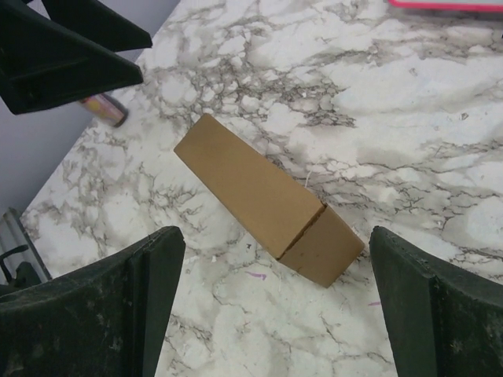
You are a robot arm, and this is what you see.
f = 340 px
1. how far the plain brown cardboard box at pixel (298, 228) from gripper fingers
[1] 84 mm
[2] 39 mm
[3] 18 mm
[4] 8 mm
1
